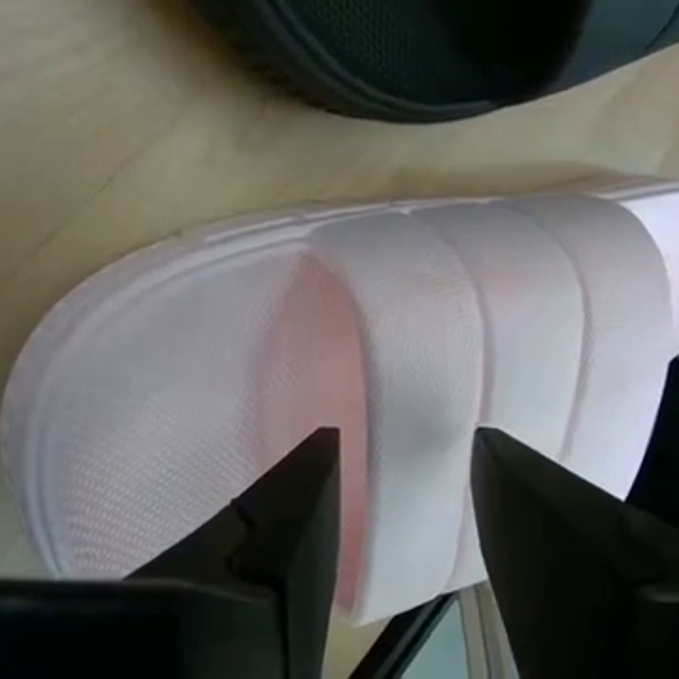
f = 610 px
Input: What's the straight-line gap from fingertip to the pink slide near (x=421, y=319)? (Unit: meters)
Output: 0.025 m from the fingertips.
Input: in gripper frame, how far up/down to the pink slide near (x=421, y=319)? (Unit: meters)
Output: Move the gripper 0.022 m up.
